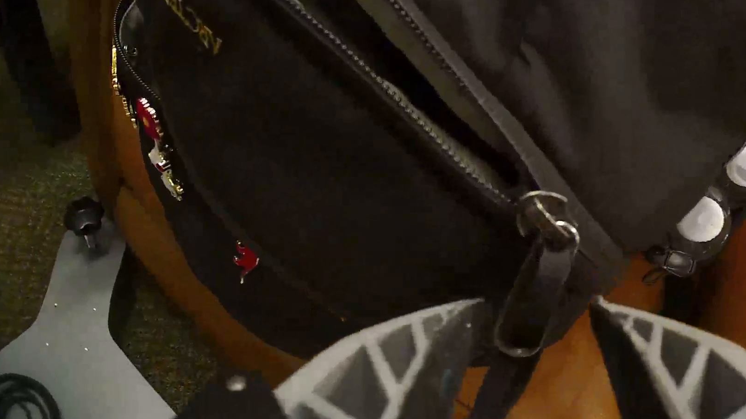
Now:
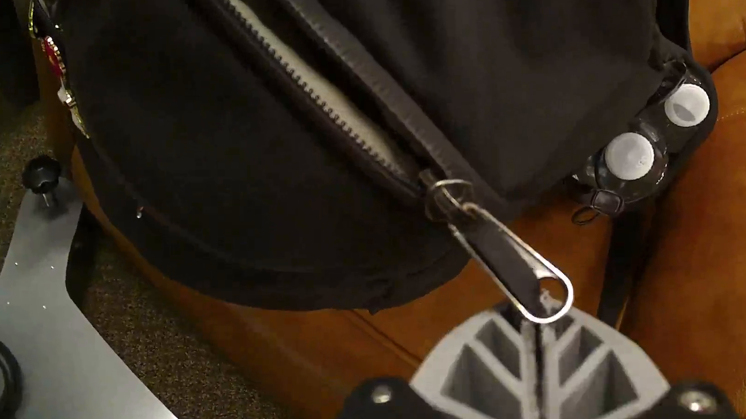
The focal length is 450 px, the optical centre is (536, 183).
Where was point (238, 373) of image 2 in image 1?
hidden
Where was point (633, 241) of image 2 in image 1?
[683, 294]
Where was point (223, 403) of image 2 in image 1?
out of view
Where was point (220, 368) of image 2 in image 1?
hidden
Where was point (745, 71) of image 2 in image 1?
out of view
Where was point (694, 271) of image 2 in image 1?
out of view
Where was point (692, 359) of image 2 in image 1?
out of view
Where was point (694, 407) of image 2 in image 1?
on the gripper
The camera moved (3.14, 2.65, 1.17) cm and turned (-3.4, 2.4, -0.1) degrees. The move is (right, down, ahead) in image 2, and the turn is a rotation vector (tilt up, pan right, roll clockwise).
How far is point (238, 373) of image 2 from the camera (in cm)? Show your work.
Match in image 1: hidden, so can't triangulate
Depth by eye ~ 60.0 cm
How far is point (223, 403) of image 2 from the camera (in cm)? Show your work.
Match in image 1: out of view, so can't triangulate
Depth by eye ~ 56.3 cm
